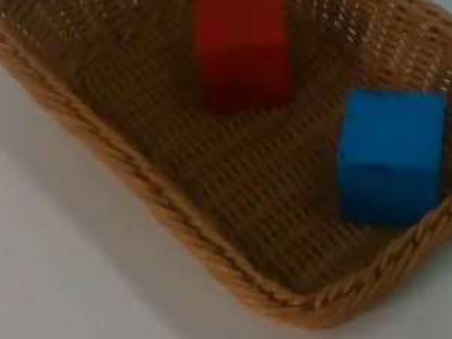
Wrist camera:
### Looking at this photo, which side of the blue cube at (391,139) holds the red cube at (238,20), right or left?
left

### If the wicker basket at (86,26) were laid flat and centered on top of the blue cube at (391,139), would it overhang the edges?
yes

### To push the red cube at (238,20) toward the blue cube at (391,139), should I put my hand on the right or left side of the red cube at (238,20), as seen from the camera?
left

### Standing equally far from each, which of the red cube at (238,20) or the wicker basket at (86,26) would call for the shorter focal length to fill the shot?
the wicker basket

